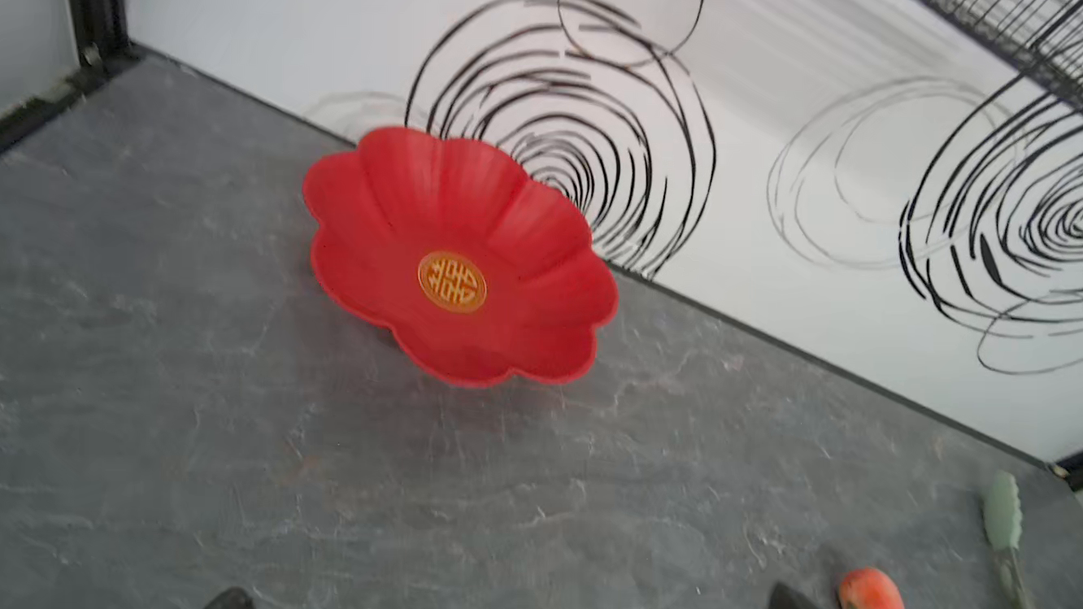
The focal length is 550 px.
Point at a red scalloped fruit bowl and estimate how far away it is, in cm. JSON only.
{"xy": [449, 250], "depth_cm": 48.1}
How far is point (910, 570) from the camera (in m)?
0.472
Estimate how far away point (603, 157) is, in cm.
54.3
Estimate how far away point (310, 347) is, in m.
0.371
